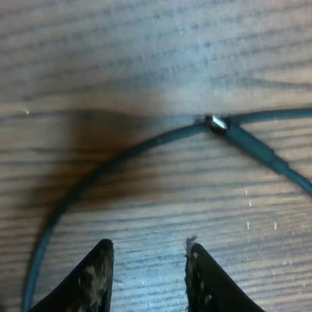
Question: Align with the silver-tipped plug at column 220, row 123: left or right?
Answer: right

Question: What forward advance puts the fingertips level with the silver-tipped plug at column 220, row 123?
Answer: approximately 40 millimetres

